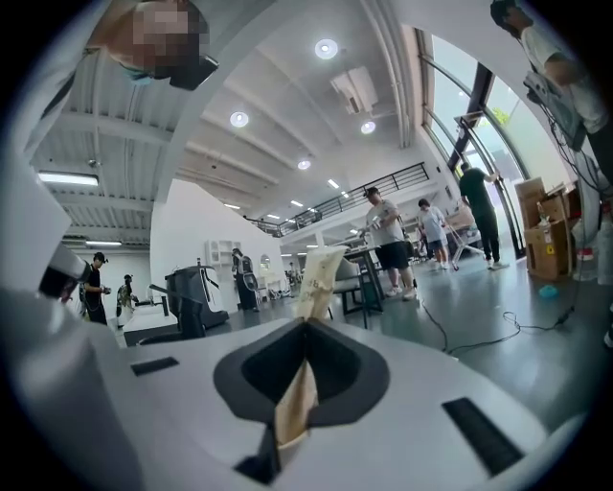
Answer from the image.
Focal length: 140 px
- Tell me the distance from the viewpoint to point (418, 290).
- roughly 5.9 ft
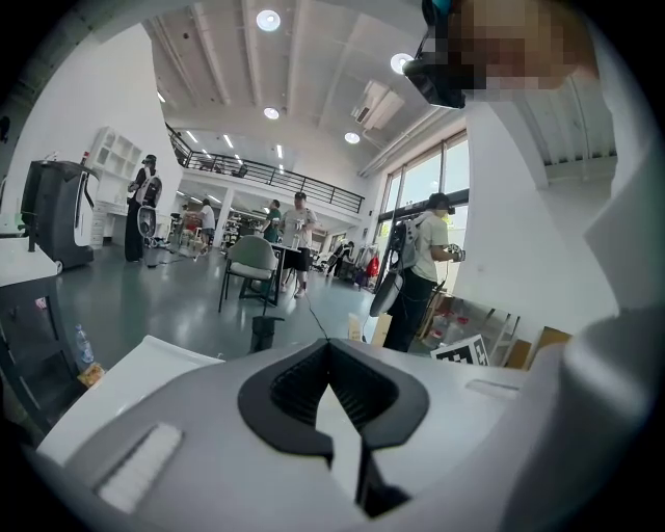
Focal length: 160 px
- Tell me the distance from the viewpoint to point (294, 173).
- roughly 19.0 ft
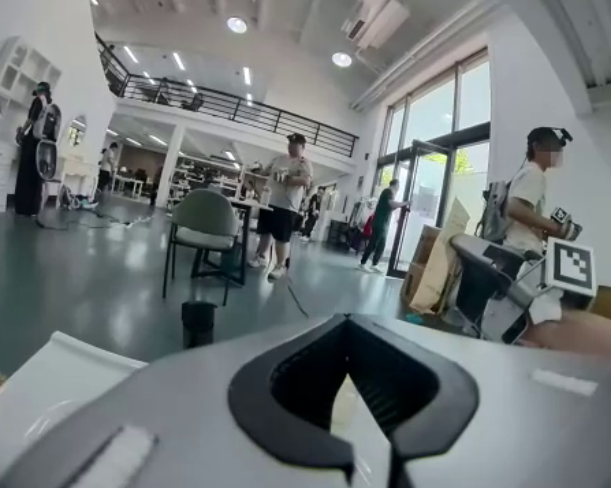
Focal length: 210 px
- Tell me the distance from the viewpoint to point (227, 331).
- roughly 4.0 ft
